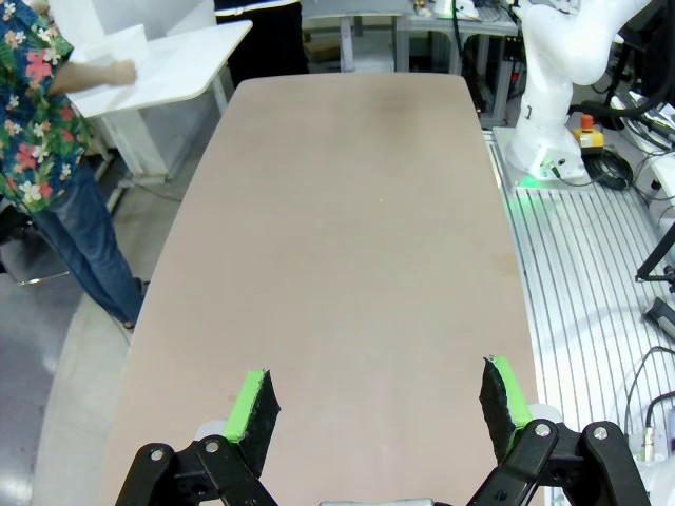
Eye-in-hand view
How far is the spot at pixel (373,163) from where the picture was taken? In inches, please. 28.1 inches
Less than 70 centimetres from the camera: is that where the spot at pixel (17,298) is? No
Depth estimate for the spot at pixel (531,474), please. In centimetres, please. 7.0 centimetres
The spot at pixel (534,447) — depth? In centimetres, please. 7.9 centimetres
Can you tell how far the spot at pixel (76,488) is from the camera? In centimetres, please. 113.4 centimetres
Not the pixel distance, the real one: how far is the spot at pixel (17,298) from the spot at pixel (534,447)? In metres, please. 2.611 metres
